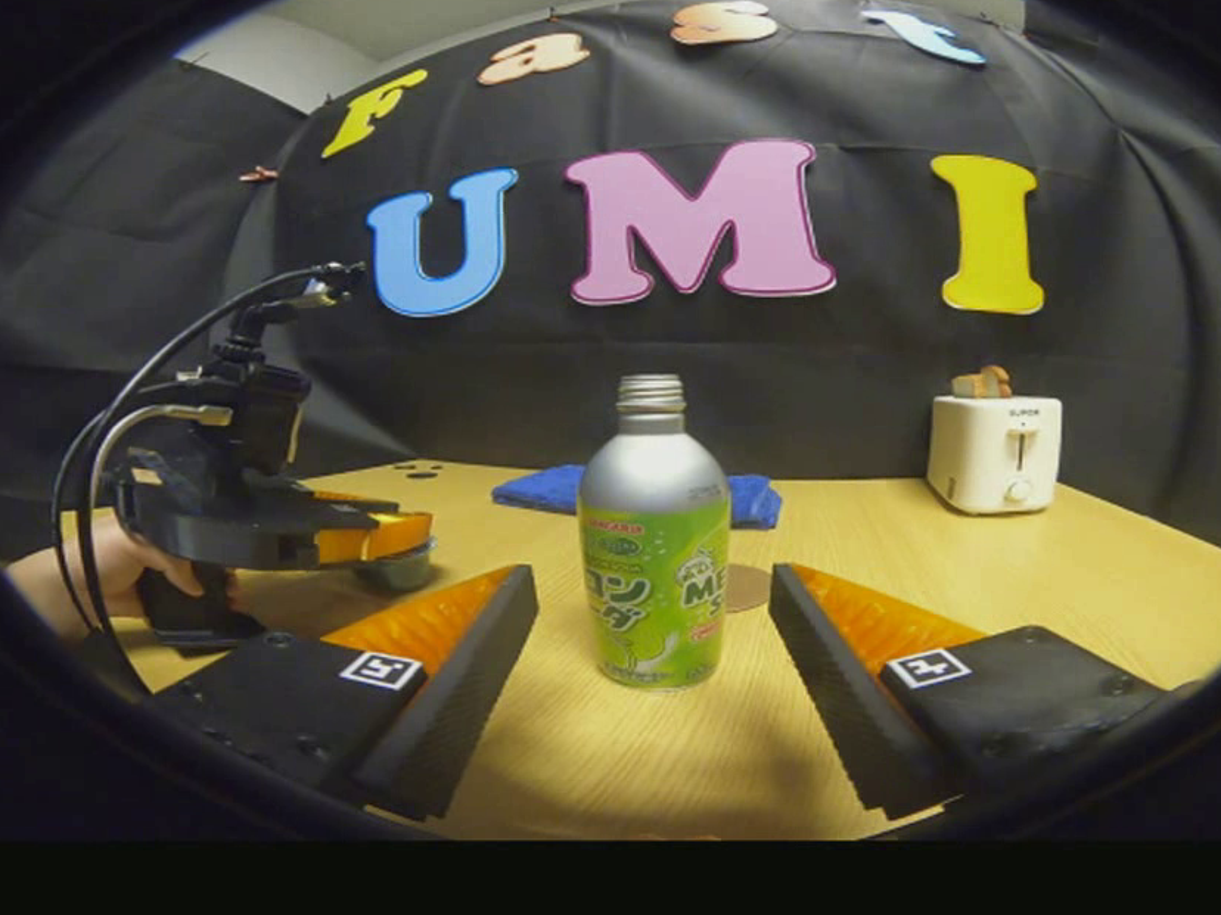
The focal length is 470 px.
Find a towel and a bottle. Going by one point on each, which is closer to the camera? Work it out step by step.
Towel: at (546, 489), depth: about 59.6 cm
Bottle: at (654, 554), depth: about 18.1 cm
Compare the depths: 18.1 < 59.6
Closer to the camera: bottle
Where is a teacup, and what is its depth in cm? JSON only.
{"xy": [392, 572], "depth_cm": 28.5}
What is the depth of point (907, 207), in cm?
52.1
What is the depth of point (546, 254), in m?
0.657
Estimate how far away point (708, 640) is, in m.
0.207
